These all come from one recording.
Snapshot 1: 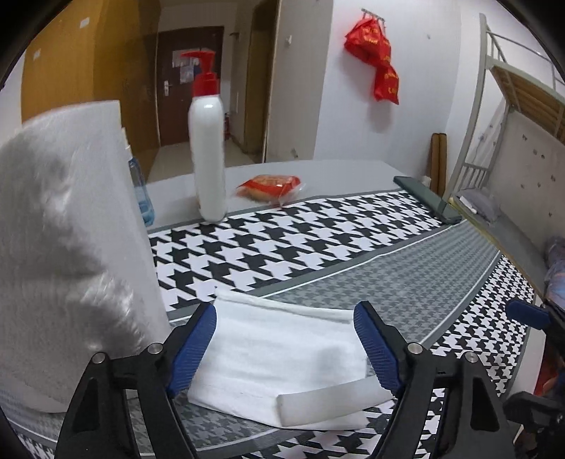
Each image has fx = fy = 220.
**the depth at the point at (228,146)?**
Approximately 286 centimeters.

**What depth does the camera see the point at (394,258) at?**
Somewhere near 23 centimeters.

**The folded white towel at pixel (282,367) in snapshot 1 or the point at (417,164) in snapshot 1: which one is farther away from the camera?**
The point at (417,164) in snapshot 1 lies farther out.

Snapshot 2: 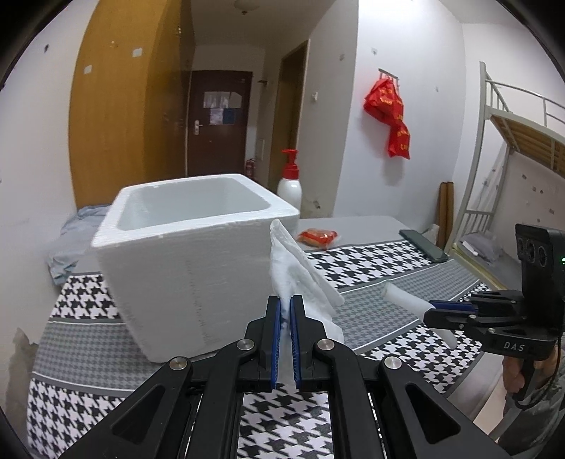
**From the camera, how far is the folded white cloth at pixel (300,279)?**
It's roughly 14 centimeters from the lens.

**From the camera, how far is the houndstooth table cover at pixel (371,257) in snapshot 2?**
44 centimeters from the camera.

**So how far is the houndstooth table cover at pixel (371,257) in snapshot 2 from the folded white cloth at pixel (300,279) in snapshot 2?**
About 35 centimeters apart.

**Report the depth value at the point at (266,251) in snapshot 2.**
Depth: 19 centimeters.

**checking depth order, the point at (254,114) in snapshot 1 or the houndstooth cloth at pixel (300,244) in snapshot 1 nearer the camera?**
Going with the houndstooth cloth at pixel (300,244) in snapshot 1.

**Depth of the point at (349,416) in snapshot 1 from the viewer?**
About 11 centimeters.

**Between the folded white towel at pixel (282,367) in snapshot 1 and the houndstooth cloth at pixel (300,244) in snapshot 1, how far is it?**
My estimate is 14 centimeters.

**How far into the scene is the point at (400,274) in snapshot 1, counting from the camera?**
Looks like 21 centimeters.

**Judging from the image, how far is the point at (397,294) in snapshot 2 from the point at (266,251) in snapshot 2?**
My estimate is 12 centimeters.

